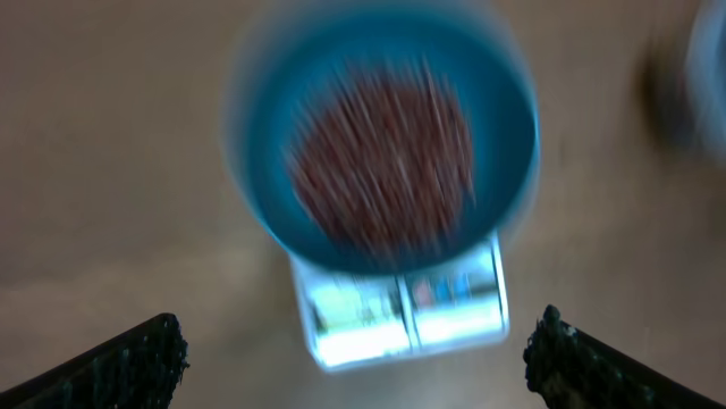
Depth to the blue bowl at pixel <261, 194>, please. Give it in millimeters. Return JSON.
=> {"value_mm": 204}
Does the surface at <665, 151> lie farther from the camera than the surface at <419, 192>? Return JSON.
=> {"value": true}
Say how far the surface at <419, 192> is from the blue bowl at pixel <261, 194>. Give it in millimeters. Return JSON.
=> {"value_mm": 98}
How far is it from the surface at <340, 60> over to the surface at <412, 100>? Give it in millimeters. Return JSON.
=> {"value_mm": 55}
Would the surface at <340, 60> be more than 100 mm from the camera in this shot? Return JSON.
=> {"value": true}
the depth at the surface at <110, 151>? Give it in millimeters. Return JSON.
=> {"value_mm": 291}
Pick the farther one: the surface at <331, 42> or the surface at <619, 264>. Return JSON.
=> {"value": "surface at <619, 264>"}
